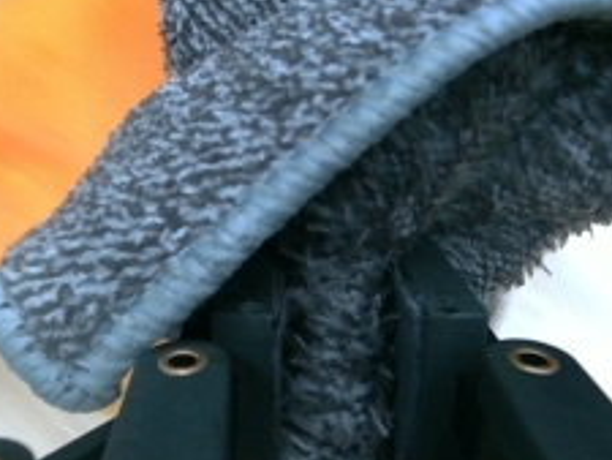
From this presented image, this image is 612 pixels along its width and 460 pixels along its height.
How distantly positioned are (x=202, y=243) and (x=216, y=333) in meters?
0.012

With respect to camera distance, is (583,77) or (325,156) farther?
(583,77)

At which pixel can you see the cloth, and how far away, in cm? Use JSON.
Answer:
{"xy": [379, 77], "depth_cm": 7.1}

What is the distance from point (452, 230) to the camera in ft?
0.346

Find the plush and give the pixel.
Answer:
(36, 77)

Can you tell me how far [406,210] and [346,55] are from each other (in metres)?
0.027

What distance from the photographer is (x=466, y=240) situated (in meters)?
0.108

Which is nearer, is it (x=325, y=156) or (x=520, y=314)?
(x=325, y=156)

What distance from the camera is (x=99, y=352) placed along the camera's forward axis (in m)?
0.072

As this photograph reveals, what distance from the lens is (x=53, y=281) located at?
0.074 m

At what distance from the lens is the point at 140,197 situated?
0.245ft

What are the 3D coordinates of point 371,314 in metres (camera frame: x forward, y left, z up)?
(0.089, -0.010, -0.012)

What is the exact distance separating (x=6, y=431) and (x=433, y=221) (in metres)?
0.163

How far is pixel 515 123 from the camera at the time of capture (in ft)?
0.311

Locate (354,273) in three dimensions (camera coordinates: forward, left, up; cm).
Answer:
(8.9, -0.7, -0.6)

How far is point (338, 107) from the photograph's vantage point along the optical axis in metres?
0.072

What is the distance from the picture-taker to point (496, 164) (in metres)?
0.098

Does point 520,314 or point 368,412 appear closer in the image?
point 368,412
